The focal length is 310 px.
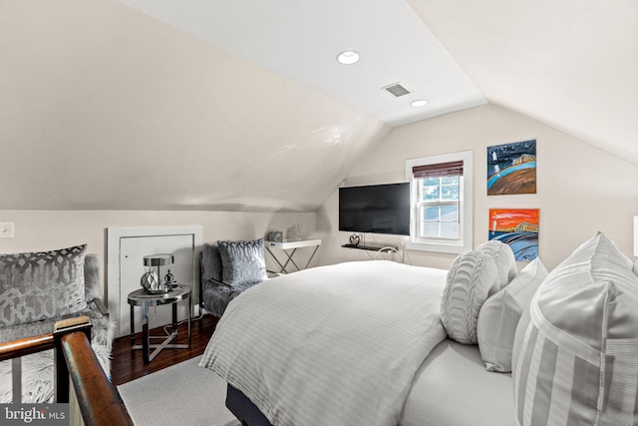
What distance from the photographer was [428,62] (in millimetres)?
2375

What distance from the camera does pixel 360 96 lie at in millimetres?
3035

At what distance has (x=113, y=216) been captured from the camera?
122 inches

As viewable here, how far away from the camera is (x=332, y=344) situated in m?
1.30

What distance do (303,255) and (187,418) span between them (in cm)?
313

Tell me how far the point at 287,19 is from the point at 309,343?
1814mm

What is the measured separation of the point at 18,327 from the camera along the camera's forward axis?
2.08m

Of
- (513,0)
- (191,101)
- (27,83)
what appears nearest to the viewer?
(513,0)

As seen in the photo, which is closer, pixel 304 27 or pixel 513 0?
pixel 513 0

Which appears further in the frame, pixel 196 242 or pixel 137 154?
pixel 196 242

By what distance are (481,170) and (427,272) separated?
5.70 ft

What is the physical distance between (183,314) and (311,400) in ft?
9.42

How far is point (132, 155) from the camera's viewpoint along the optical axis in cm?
266

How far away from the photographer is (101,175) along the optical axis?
8.84 feet

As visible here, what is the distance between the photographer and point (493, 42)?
5.38 ft

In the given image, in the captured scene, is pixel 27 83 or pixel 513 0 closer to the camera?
pixel 513 0

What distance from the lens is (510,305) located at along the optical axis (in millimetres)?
1104

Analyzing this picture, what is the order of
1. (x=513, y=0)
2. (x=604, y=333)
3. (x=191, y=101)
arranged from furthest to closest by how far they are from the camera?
(x=191, y=101)
(x=513, y=0)
(x=604, y=333)

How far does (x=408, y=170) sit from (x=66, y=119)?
11.2 feet

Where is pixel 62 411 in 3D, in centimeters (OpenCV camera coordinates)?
(-80, 62, 95)

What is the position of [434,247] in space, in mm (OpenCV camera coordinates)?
(1379, 418, 3654)

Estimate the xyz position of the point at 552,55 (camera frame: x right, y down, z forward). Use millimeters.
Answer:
(1142, -770, 1491)

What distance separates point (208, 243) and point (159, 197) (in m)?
0.83
